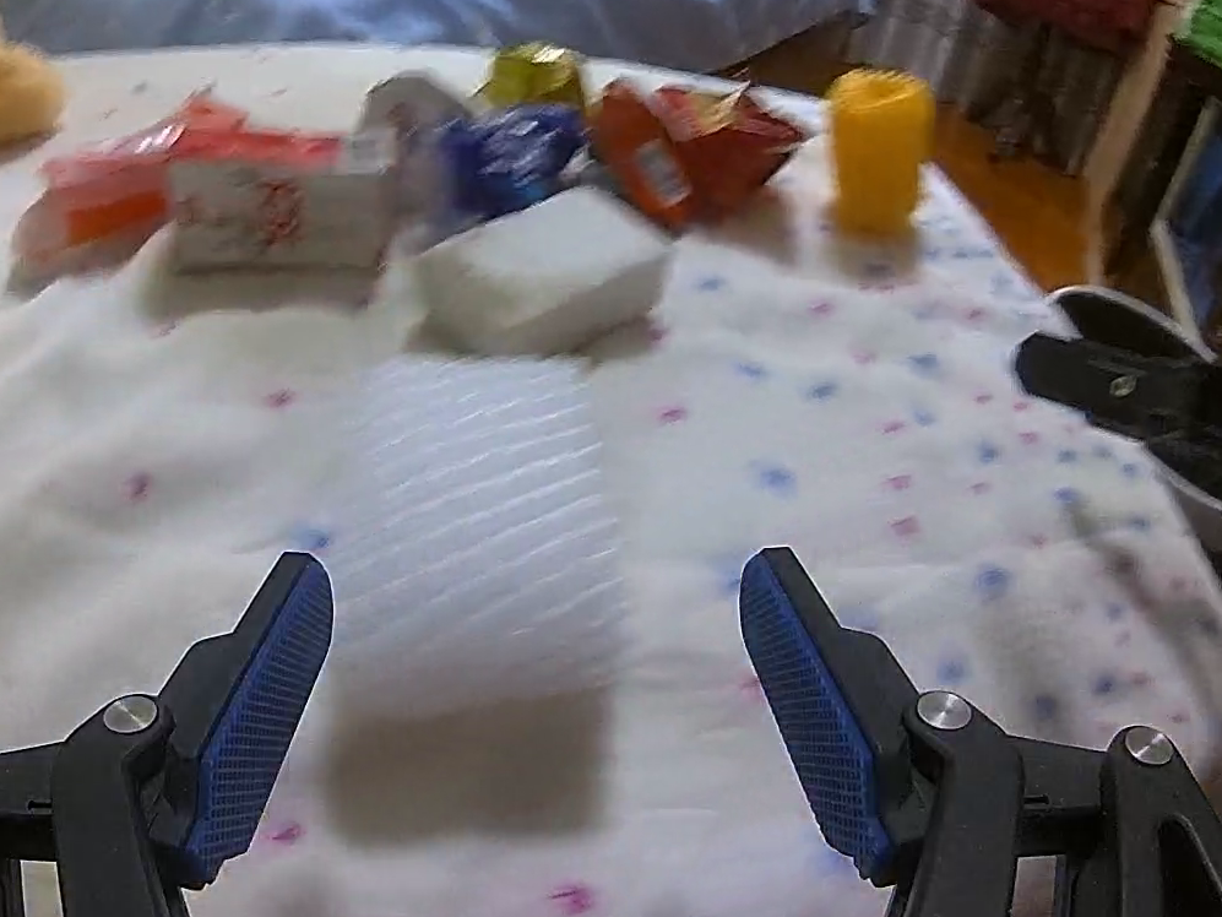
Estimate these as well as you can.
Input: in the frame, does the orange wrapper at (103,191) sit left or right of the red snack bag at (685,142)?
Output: left
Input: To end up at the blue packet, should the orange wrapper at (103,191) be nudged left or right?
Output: right
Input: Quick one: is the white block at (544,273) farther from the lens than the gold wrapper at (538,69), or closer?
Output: closer
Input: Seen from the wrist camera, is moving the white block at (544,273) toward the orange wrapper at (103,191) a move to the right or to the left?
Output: left
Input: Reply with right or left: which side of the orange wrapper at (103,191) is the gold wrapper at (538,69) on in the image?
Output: right
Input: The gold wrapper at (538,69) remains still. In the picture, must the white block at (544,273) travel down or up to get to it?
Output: up
